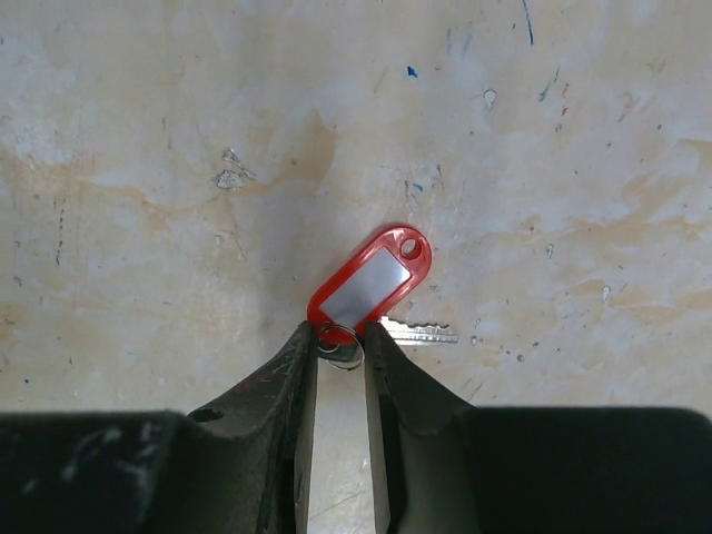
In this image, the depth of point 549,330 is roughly 0.163 meters.
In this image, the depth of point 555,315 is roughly 0.161 meters.
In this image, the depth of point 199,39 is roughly 0.121 meters.
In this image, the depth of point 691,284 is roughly 0.164 meters.
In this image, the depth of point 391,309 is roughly 0.152 meters.
